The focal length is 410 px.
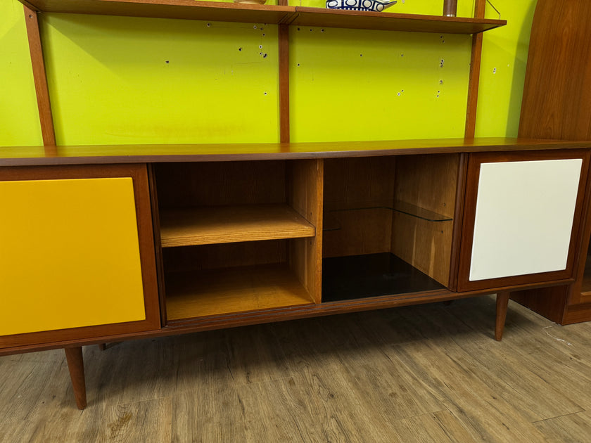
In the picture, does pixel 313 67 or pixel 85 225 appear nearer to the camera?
pixel 85 225

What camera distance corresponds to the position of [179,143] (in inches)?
58.1

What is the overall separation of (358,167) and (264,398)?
3.04 ft

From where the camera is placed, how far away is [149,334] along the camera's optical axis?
112cm

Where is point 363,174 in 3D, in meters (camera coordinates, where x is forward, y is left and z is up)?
(1.66, -0.28, 0.19)

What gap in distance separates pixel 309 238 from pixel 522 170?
0.71 m

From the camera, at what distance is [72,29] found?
1.32 m

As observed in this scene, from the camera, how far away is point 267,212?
143 centimetres

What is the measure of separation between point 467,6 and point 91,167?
5.07 ft

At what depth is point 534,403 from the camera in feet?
3.88

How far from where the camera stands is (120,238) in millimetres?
1041

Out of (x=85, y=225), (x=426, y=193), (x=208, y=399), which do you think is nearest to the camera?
(x=85, y=225)

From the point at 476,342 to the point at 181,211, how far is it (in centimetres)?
117

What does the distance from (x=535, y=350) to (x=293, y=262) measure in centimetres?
92

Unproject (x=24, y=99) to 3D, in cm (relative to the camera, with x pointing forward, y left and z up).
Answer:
(133, 88, 40)

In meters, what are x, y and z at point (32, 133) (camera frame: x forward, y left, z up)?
(1.36, 0.87, 0.29)

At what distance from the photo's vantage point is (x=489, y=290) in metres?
1.40

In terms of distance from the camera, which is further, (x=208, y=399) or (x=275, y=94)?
(x=275, y=94)

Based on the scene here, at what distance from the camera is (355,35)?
1.56 metres

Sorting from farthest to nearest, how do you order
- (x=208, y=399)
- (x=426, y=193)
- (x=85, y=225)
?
(x=426, y=193)
(x=208, y=399)
(x=85, y=225)

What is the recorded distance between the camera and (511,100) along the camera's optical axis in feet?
5.89

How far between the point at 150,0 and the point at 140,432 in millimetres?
1203

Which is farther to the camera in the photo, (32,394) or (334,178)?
(334,178)
